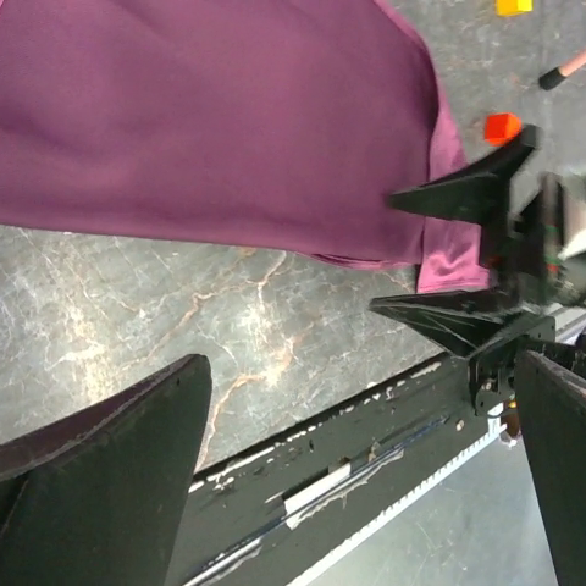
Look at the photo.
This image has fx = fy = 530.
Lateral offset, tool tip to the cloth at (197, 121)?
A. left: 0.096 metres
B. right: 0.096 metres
A
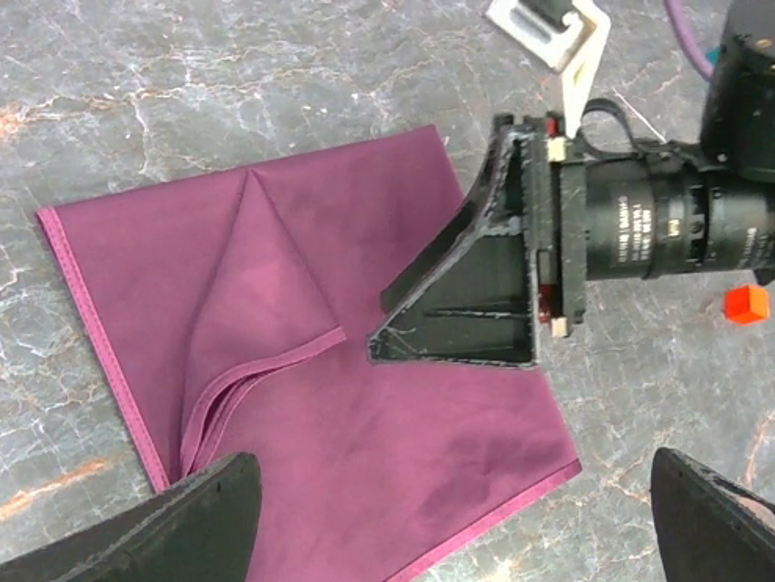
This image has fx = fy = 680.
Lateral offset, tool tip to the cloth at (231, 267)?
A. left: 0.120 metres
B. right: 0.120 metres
A
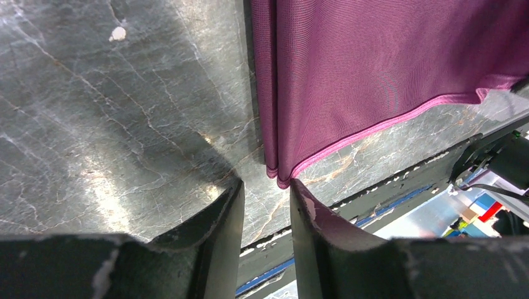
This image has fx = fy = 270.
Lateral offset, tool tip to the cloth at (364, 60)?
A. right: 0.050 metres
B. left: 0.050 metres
A
